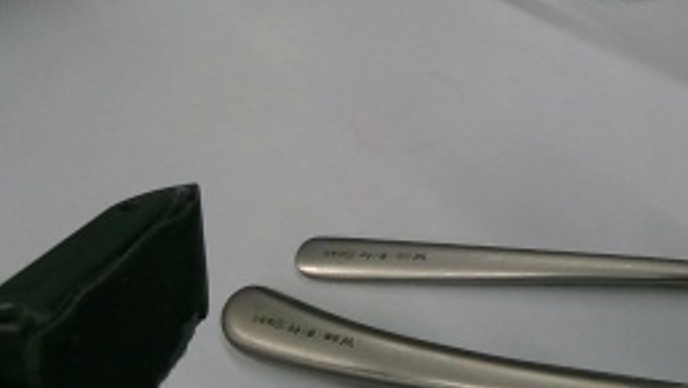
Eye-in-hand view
Prompt: I'd like the distance from the camera to the spot at pixel (614, 153).
Response: approximately 16.6 centimeters

Prompt: More than 9.8 centimeters between the camera and the spot at pixel (483, 268)? Reply YES or NO.
Response: YES

Prompt: Let me know the depth of the spot at pixel (349, 346).
Response: approximately 14.5 centimeters

